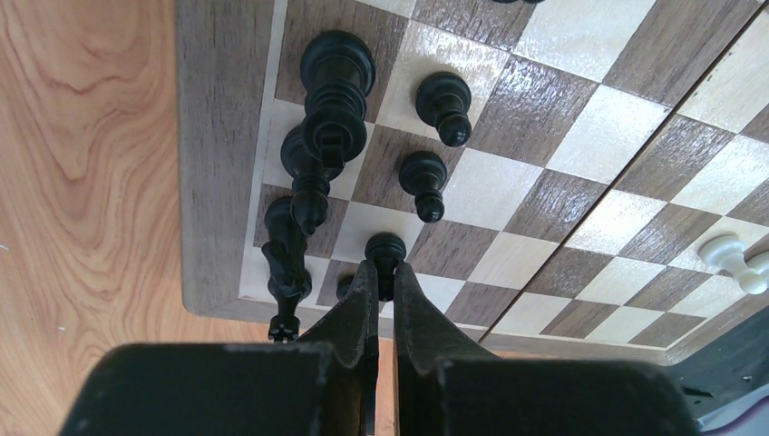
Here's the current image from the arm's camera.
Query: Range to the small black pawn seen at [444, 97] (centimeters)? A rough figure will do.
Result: Maybe 10 centimeters.
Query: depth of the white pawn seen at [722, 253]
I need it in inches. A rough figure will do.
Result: 6 inches, roughly.
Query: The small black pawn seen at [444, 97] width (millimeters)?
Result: Looks like 14 millimeters.
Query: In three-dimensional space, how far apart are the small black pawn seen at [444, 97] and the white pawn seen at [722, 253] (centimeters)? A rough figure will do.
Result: About 15 centimeters.
